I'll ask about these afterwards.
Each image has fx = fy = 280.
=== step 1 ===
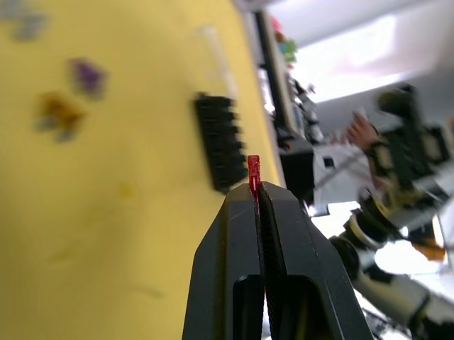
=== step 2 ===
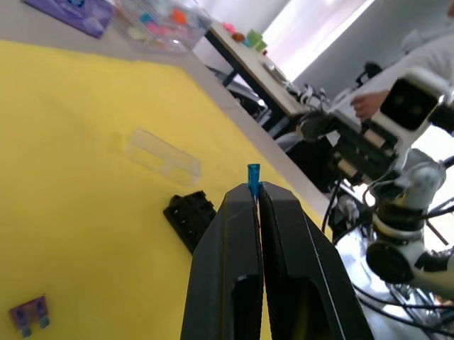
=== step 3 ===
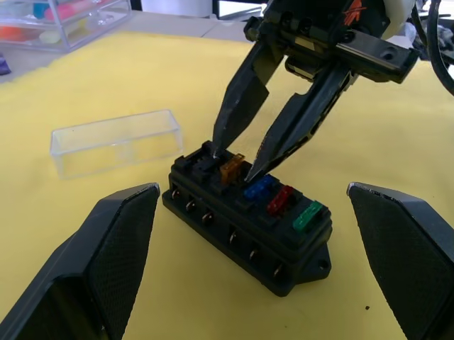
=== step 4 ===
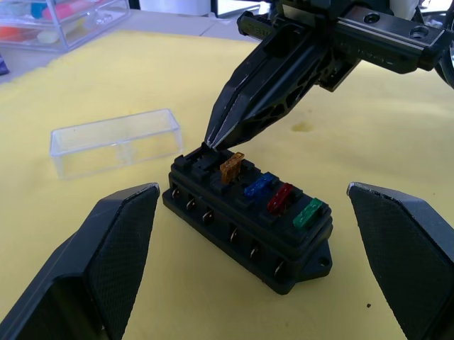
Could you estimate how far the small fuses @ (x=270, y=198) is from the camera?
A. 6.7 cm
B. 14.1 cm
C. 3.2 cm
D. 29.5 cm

B

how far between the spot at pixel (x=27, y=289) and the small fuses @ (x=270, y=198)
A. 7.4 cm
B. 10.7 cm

B

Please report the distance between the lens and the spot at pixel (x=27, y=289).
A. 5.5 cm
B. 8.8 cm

A

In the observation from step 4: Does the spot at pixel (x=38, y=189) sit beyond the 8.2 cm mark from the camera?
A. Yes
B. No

A

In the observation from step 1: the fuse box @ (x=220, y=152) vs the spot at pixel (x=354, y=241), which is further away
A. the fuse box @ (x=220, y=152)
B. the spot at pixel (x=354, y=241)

B

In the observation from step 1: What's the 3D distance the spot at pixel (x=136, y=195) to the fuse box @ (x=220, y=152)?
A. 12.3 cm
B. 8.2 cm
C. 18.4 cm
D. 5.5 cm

A

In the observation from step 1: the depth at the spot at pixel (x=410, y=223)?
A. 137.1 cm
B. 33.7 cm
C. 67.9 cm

B

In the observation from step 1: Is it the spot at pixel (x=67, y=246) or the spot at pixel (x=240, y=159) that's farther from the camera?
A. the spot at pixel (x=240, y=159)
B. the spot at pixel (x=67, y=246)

A

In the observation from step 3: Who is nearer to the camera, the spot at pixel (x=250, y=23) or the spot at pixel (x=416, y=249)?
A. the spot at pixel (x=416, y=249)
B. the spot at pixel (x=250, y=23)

A

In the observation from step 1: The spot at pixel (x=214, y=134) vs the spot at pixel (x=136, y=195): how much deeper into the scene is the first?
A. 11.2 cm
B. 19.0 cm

A

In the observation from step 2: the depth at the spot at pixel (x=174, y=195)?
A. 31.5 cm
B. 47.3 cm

A

